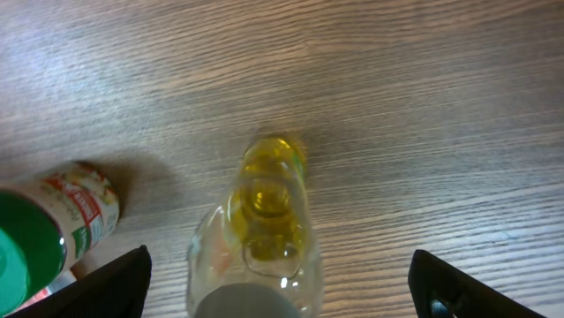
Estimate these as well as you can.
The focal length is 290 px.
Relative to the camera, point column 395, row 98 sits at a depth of 196 mm.
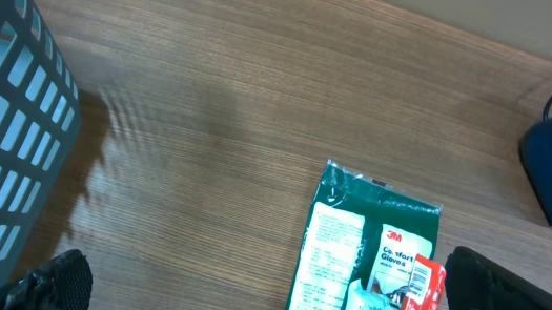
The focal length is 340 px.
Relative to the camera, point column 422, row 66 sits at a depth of 427 mm.
